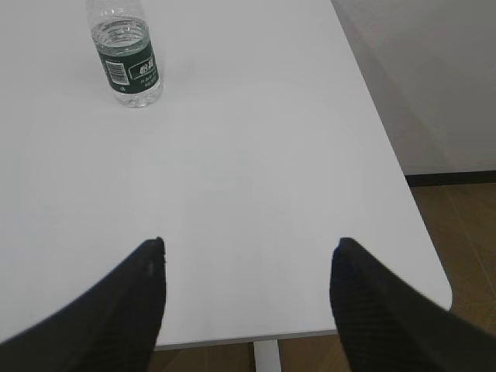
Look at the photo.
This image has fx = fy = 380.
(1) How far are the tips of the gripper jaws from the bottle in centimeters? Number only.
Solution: 34.7
